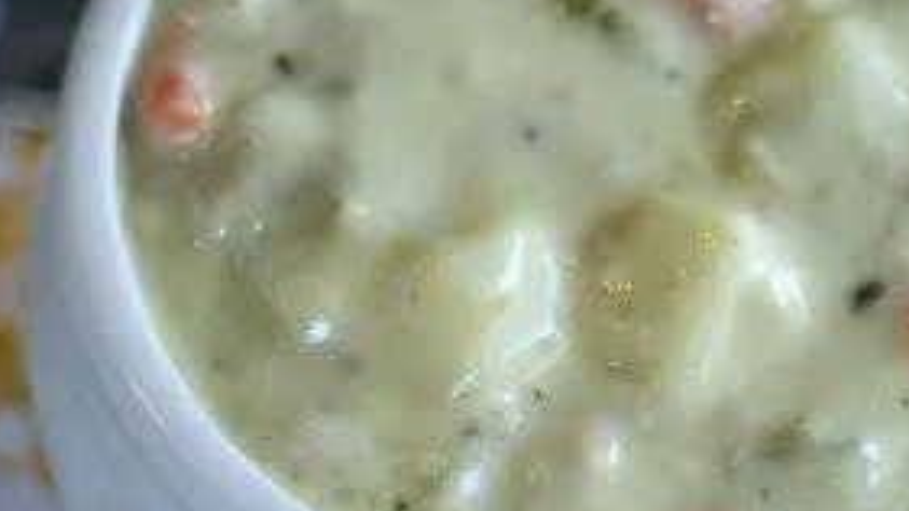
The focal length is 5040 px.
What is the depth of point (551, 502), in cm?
46.1
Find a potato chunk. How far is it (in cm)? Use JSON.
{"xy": [690, 292], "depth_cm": 46.5}
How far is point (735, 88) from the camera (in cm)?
48.3
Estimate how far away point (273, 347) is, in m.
0.47
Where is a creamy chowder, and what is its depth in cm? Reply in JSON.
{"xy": [648, 156], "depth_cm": 47.9}
